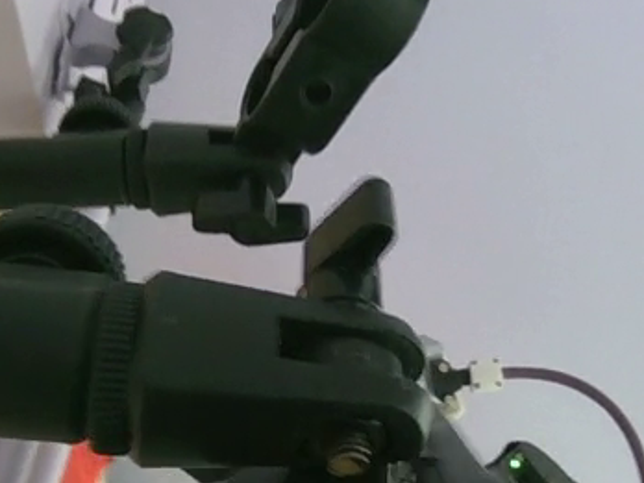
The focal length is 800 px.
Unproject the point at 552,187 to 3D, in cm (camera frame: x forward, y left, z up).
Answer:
(84.2, -24.4, 5.6)

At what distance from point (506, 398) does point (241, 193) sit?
705mm

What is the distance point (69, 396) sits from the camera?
91 mm

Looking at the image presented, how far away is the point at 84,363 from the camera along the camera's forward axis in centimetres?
9.2

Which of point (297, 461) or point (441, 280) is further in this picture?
point (441, 280)

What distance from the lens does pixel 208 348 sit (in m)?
0.090

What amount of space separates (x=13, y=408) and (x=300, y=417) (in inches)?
1.30

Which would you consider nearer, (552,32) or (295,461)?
(295,461)

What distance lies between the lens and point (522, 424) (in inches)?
33.32

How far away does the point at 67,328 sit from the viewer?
9.3 centimetres

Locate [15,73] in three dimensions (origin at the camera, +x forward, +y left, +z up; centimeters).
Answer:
(39.8, 14.6, 7.9)

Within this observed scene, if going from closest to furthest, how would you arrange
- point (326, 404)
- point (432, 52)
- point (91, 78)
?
1. point (326, 404)
2. point (91, 78)
3. point (432, 52)

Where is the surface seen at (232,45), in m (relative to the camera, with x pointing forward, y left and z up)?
(0.829, 0.089, 0.195)

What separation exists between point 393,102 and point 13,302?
2.501 ft

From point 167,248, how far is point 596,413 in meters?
0.493

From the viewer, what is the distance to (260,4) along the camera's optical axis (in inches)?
32.54

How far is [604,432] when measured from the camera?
33.34 inches

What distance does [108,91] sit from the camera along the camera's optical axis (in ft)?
1.407

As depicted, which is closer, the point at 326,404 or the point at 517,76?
the point at 326,404

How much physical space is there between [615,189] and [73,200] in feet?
2.422

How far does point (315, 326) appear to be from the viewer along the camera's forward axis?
98 mm

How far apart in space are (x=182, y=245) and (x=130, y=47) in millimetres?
425

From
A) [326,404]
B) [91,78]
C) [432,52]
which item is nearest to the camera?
[326,404]
